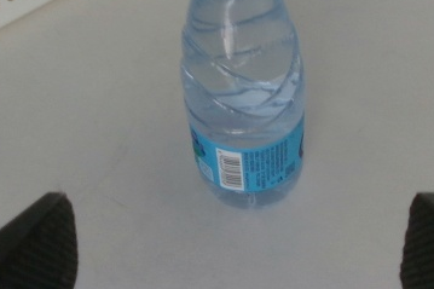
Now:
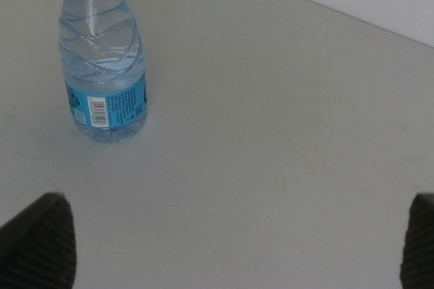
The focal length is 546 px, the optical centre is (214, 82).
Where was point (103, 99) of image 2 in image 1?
[238, 155]
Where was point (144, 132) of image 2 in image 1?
[297, 195]
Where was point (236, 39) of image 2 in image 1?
out of view
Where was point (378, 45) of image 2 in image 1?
out of view
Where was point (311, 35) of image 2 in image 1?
out of view
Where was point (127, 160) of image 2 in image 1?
[268, 240]
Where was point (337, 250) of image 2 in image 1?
out of view
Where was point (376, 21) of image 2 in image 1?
out of view
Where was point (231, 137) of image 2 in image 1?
out of view
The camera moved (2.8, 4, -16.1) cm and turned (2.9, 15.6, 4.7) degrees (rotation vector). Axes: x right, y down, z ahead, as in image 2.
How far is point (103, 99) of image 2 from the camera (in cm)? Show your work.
In image 1: (238, 155)
Lens distortion: small
Corrected for the turn = (238, 155) rotated by (-2.9, -15.6, -4.7) degrees = (94, 190)
Shift in y = 190 − 99 = 91 px
Pixels from centre = 190 − 82 = 108 px
Depth = (focal length × move down − pixels from centre × move ahead) ÷ shift = (546 × 4 − 108 × (-16.1)) ÷ 91 = (2184 − (-1738.8)) ÷ 91 = 3922.8 ÷ 91 = 43.1 cm
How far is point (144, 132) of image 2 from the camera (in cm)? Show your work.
In image 1: (297, 195)
Lens distortion: small
Corrected for the turn = (297, 195) rotated by (-2.9, -15.6, -4.7) degrees = (158, 222)
Shift in y = 222 − 132 = 90 px
Pixels from centre = 222 − 82 = 140 px
Depth = (focal length × move down − pixels from centre × move ahead) ÷ shift = (546 × 4 − 140 × (-16.1)) ÷ 90 = (2184 − (-2254)) ÷ 90 = 4438 ÷ 90 = 49.3 cm
